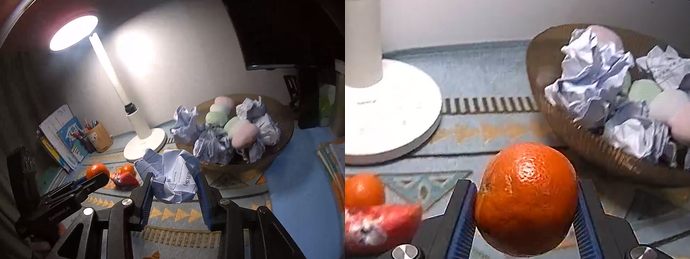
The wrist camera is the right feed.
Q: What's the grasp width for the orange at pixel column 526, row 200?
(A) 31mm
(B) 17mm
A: (A)
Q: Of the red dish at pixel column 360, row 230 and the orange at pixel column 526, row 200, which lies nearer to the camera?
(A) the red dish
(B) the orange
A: (B)
